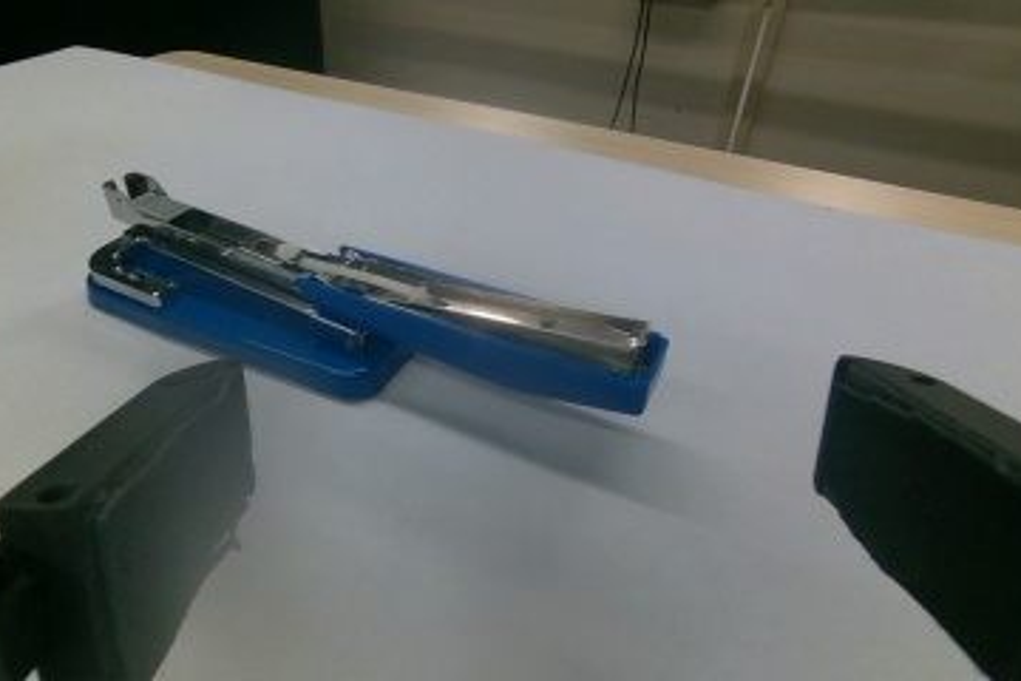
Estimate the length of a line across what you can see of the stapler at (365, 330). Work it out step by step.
True span ≈ 4.7 cm
Endpoints: (346, 398), (387, 259)
Span in pixels = √((387 − 346)² + (398 − 259)²) = 145 px
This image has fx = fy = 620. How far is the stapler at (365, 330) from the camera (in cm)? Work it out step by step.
Distance = focal length × true span / span in pixels = 620 × 4.7 / 145 = 20.1 cm
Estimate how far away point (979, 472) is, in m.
0.07
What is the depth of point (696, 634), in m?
0.14
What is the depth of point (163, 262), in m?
0.23
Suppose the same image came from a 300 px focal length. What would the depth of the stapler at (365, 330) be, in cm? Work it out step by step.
Distance = focal length × true span / span in pixels = 300 × 4.7 / 145 = 9.7 cm
